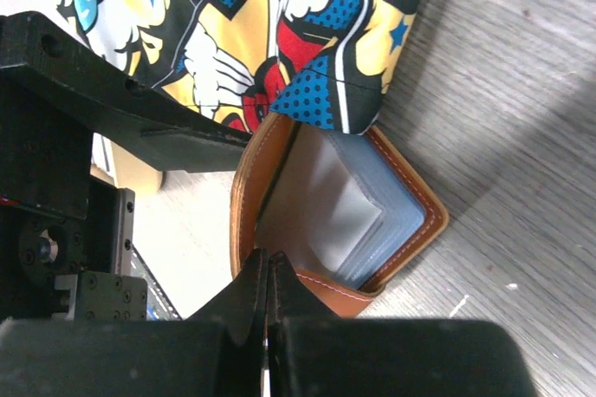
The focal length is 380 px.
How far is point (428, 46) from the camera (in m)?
0.13
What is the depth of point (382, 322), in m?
0.03
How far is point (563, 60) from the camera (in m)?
0.10
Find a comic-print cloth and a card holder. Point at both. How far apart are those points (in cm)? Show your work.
Comic-print cloth: pixel (247, 58), depth ≈ 18.6 cm
Card holder: pixel (264, 217), depth ≈ 14.7 cm
Gap across the image ≈ 7.9 cm
Depth gap = 18.6 − 14.7 = 3.9 cm
Total distance = √(gap across the image² + depth gap²) = √(7.9² + 3.9²) = 8.8 cm
